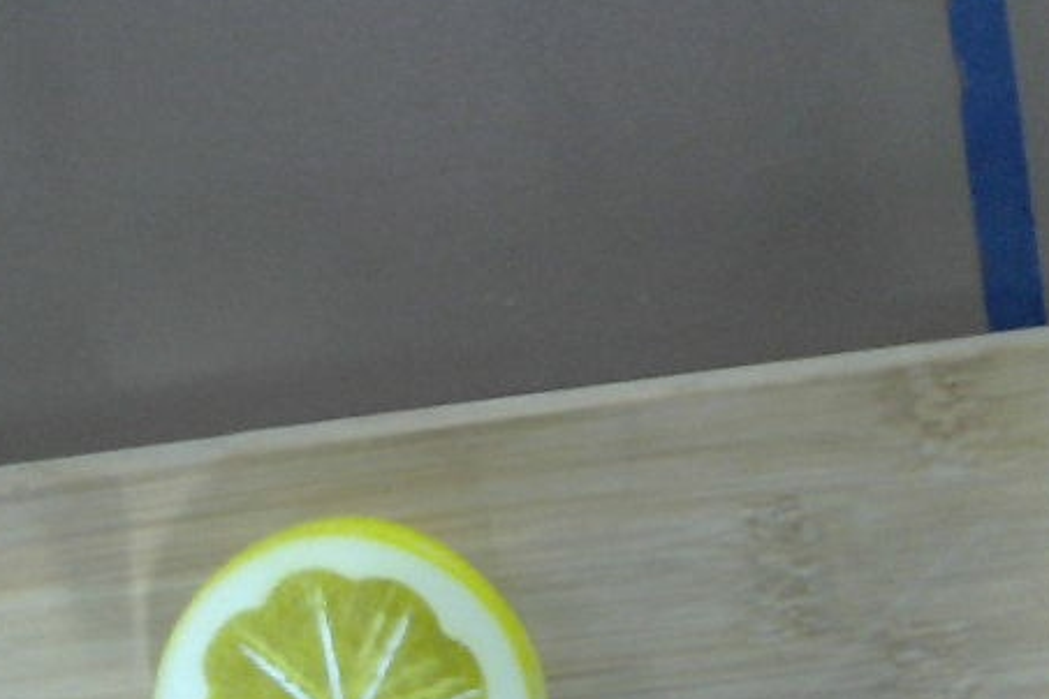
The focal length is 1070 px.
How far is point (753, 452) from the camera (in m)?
0.173
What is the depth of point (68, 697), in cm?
18.1
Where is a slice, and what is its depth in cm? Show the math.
Pixel: (348, 658)
Edge pixels: (165, 652), (533, 652)
Apparent size = 533 - 165 = 368 px
Actual size ≈ 5.5 cm
Depth = focal length · actual size / apparent size = 1070 · 5.5 / 368 = 16.0 cm
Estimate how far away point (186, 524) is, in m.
0.181
